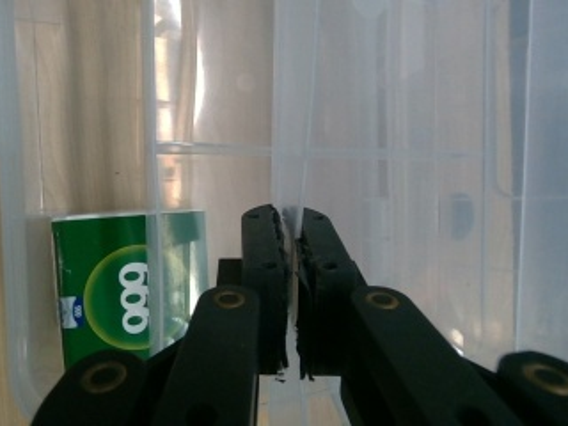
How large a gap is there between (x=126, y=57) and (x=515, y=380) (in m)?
0.277

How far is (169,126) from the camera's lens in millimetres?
260

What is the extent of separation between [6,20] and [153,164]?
0.122 meters

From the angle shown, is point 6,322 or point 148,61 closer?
point 6,322

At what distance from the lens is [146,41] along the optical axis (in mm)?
261

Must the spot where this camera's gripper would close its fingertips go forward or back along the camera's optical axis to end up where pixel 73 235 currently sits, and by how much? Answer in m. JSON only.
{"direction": "forward", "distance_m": 0.057}

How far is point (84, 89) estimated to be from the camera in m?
0.244

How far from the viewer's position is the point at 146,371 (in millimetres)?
55

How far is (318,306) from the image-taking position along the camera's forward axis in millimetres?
79

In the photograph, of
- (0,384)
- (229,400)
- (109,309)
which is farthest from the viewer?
(0,384)

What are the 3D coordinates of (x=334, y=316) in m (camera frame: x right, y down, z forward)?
(0.010, 0.021, 0.079)

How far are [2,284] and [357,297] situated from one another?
243 mm

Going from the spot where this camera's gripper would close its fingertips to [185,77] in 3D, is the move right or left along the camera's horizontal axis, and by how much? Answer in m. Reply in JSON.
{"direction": "left", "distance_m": 0.066}

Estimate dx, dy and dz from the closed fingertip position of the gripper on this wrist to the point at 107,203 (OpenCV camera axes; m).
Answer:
(-0.118, -0.013, 0.140)

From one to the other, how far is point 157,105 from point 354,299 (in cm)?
23.1

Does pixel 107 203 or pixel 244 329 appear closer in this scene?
pixel 244 329

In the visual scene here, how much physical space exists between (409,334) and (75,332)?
163 millimetres

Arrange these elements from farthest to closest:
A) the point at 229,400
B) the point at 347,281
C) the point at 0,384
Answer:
the point at 0,384
the point at 347,281
the point at 229,400

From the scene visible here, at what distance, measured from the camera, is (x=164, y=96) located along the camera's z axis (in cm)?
26.0

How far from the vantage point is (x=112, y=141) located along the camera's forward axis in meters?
0.253

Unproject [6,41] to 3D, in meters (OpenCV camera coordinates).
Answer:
(-0.114, -0.070, 0.147)

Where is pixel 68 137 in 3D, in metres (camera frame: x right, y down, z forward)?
(-0.141, -0.049, 0.240)

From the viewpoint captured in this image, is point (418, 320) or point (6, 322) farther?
point (6, 322)

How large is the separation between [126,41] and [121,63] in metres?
0.016

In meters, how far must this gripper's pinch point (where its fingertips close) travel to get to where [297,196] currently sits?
0.013

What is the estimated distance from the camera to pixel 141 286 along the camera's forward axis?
0.182 metres

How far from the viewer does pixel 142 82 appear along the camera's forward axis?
0.860 feet
